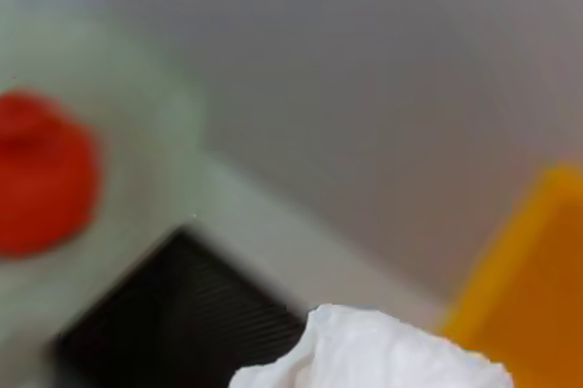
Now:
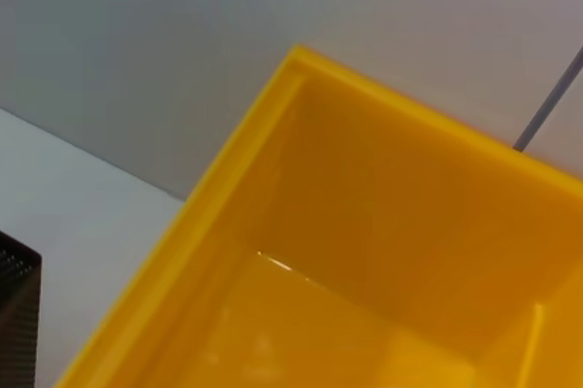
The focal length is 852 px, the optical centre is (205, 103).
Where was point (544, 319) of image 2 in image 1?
out of view
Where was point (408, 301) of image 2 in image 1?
out of view
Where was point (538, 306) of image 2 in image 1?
out of view
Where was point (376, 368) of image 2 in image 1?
out of view
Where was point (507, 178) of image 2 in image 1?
out of view
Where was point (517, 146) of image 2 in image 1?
out of view
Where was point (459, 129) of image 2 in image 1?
out of view
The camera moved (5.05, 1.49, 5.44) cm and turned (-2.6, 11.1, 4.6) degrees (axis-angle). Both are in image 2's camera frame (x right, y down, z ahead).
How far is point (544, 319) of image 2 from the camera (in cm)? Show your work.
Same point in image 1: out of view, so can't triangulate
Estimated depth ≈ 32.0 cm
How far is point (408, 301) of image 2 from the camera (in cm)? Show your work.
Same point in image 1: out of view, so can't triangulate
Estimated depth ≈ 36.9 cm
